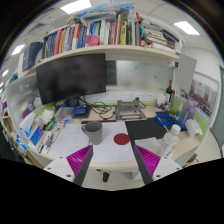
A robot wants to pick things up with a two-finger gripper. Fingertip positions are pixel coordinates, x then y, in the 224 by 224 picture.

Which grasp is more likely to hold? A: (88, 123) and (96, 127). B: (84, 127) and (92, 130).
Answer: B

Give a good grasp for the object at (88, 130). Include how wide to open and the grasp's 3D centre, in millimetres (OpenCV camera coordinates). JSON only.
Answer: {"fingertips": [[84, 134], [103, 135]], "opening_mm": 90, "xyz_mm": [-88, 106, 382]}

